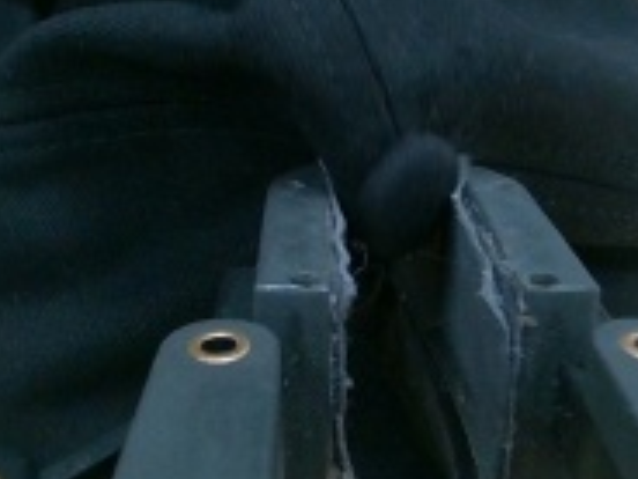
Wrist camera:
Input: How far from the camera would you say point 88,130 is? A rough figure will do. Don't use digits.
Output: thirteen centimetres
Input: I'm trying to tell which is farther from the camera, point 379,341 or point 611,15.
Output: point 611,15
Input: depth of point 553,46
A rough figure will do. Don't use digits.
Output: twelve centimetres
Input: Is point 247,19 more in the foreground than point 5,376?
Output: yes
